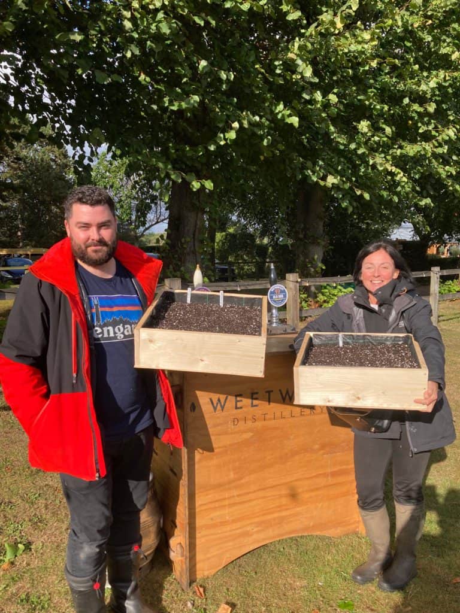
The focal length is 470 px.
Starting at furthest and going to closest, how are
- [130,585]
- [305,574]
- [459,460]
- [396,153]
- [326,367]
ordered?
[396,153], [459,460], [305,574], [130,585], [326,367]

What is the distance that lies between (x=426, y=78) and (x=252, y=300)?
10019 millimetres

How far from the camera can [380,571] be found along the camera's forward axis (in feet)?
9.50

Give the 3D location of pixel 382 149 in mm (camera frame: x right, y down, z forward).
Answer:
(3215, -3316, 9812)

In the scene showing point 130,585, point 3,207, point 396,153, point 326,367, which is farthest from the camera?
point 3,207

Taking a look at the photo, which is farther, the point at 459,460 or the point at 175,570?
the point at 459,460

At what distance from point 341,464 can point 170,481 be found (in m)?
1.19

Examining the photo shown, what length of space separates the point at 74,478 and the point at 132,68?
19.5 feet

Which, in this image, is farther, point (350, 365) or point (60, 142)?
point (60, 142)

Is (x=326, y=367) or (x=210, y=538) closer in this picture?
(x=326, y=367)

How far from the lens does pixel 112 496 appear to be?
8.03 feet

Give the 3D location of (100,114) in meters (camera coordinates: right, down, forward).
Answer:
(-1.94, -2.88, 6.98)

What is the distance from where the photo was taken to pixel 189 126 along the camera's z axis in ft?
24.6

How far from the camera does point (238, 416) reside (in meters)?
2.88

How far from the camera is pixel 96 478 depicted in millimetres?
2129

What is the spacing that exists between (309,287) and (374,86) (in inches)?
193

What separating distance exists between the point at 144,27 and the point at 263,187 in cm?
582

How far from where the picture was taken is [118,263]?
244 cm

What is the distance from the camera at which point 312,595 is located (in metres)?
2.81

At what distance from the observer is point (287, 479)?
309 cm

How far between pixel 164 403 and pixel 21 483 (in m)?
2.46

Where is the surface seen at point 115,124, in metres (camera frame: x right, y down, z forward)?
(-1.72, -2.76, 7.03)

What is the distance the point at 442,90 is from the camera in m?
10.8
